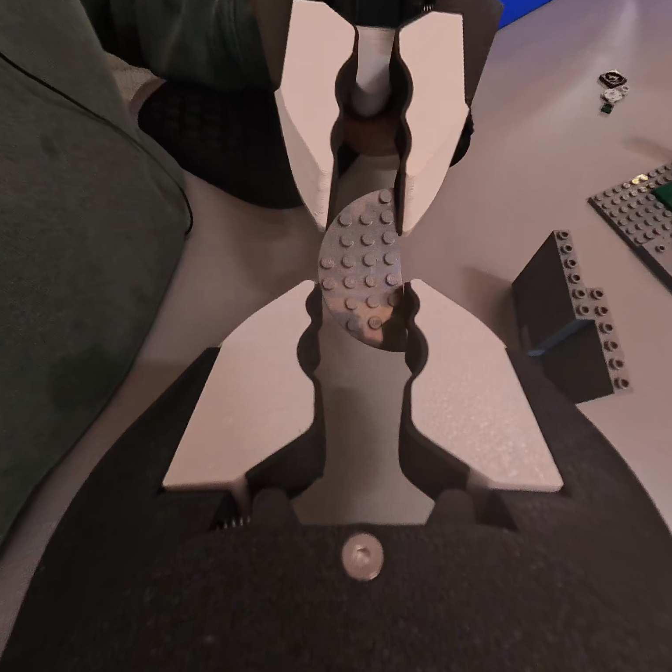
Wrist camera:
The range from the camera to the surface at (538, 445) is 6.8 centimetres.
From the viewpoint of this photo, the surface at (252, 51) is 23.7 centimetres away.
The surface at (655, 18) has a depth from the camera of 29.3 centimetres.
A straight line from the surface at (252, 51) to the surface at (124, 163) would be 12.1 centimetres long.
The estimated distance from the surface at (538, 445) to the surface at (346, 37) is 15.7 centimetres.
